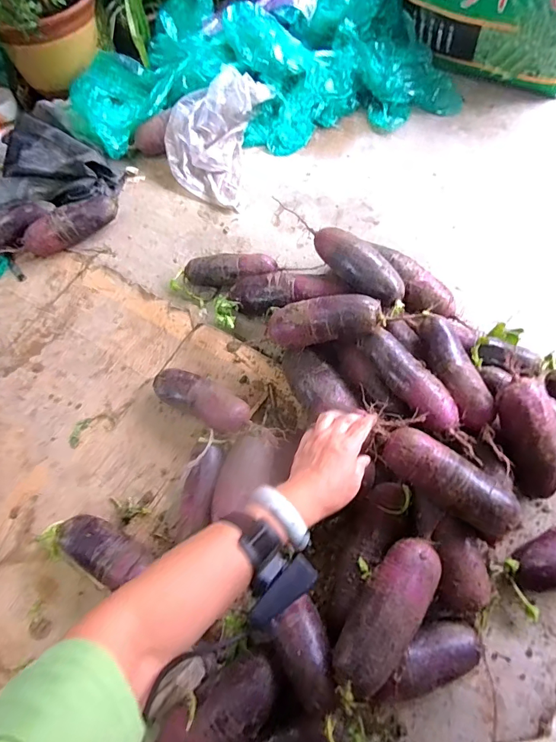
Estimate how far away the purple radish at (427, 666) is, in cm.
54.1
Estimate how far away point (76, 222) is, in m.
0.872
